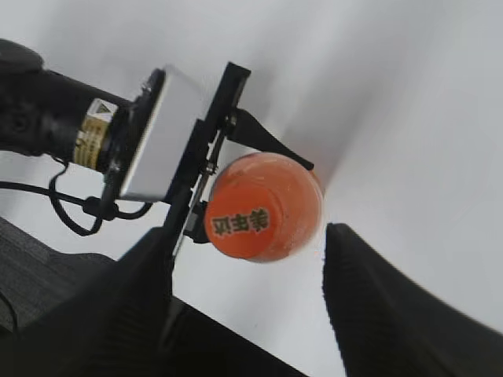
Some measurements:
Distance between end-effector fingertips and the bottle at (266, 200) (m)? 0.029
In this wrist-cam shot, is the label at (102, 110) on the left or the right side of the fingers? left
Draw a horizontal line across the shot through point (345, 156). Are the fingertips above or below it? below
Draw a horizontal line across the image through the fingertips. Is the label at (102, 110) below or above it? above
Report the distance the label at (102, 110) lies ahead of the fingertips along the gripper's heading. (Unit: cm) 14.9
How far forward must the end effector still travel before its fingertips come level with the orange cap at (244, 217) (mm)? 24
